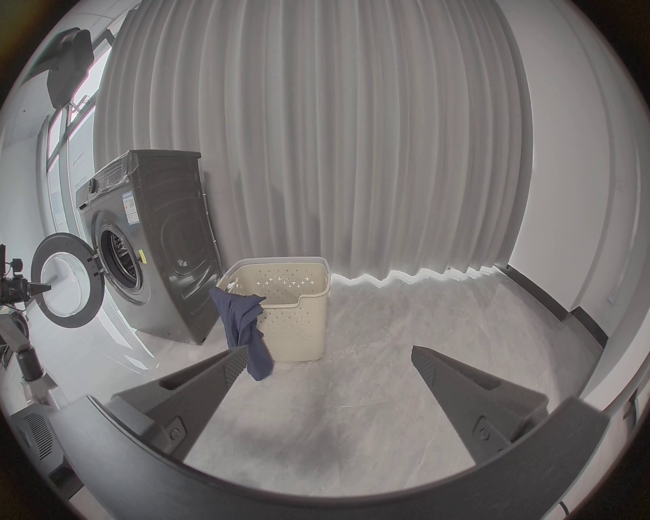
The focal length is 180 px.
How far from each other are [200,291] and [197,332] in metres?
0.189

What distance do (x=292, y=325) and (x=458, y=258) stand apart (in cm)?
125.0

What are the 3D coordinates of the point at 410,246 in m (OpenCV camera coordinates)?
(0.545, -0.085, 1.063)

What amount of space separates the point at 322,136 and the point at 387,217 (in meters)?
0.553

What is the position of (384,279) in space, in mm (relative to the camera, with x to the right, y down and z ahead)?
(402, 139, 1165)

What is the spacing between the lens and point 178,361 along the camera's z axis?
57.9 centimetres

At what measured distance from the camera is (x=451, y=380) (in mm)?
62

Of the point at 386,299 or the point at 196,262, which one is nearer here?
the point at 196,262

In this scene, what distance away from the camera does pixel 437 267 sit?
45.07 inches

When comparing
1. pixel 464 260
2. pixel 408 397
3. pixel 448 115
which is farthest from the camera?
pixel 464 260

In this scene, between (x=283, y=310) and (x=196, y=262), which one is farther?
(x=196, y=262)

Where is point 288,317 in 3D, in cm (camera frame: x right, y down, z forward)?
(-11.5, 18.3, 53.0)

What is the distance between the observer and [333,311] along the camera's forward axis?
0.914 metres

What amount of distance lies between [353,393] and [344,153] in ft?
3.472

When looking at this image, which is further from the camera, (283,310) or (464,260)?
(464,260)

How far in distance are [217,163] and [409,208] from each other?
1.127 m

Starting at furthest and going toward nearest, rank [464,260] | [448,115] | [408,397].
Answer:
[464,260]
[448,115]
[408,397]

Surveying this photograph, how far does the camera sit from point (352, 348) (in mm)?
702

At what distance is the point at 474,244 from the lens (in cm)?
102.6

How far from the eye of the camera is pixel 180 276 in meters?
0.589

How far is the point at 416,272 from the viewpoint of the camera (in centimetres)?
113.3

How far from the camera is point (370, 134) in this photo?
76.2cm

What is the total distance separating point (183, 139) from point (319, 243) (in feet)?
3.347
